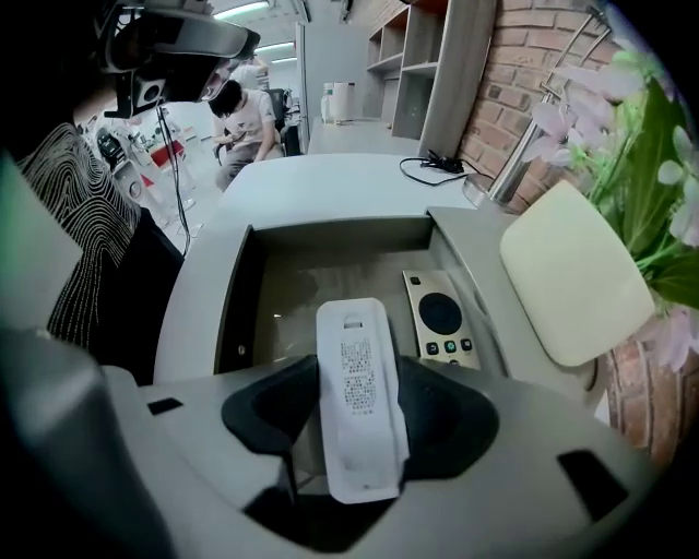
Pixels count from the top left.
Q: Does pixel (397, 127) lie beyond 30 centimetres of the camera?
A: yes
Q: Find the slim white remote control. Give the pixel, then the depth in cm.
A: (358, 393), 8.5 centimetres
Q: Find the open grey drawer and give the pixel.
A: (241, 285)
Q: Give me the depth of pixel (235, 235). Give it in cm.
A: around 12.5 centimetres
